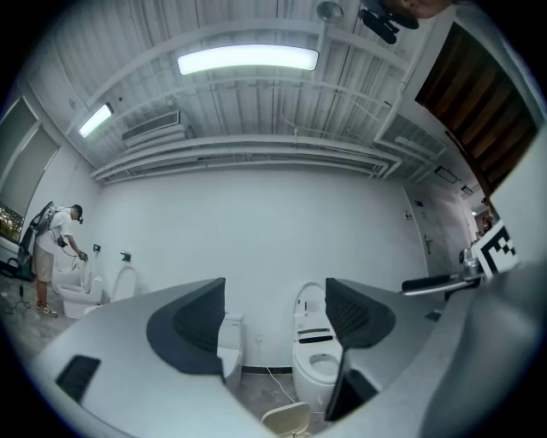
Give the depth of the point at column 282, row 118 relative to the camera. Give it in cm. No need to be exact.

approximately 142 cm

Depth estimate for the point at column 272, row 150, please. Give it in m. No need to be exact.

approximately 1.52 m

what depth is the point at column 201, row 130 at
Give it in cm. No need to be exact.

approximately 150 cm

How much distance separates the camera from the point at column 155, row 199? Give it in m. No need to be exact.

approximately 1.51 m

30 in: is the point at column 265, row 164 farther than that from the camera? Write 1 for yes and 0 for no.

1

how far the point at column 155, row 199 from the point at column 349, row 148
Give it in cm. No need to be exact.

approximately 282 cm

